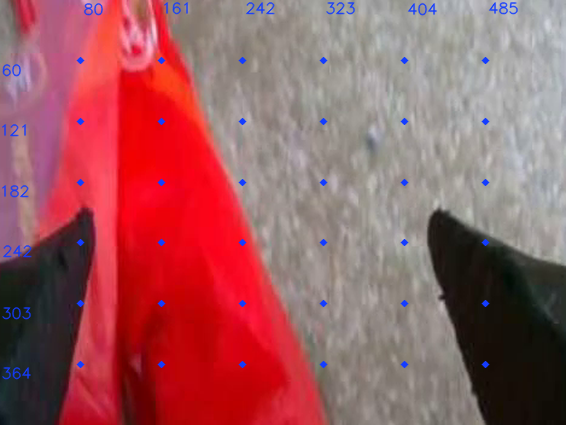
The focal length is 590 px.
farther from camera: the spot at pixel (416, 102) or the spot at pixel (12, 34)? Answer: The spot at pixel (416, 102)
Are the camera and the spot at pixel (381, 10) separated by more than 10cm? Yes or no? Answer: Yes
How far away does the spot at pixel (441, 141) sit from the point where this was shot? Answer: 21.6cm
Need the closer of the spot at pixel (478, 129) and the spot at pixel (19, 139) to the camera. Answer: The spot at pixel (19, 139)
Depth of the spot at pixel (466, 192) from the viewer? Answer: 20.6cm
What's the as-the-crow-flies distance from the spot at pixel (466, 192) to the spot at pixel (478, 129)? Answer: 2.7cm
